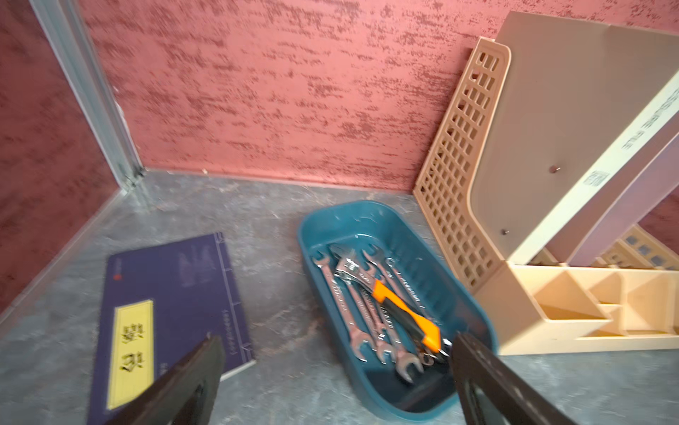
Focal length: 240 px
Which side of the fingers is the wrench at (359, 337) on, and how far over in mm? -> To line the gripper up with the wrench at (359, 337), it needs to move 27 mm right.
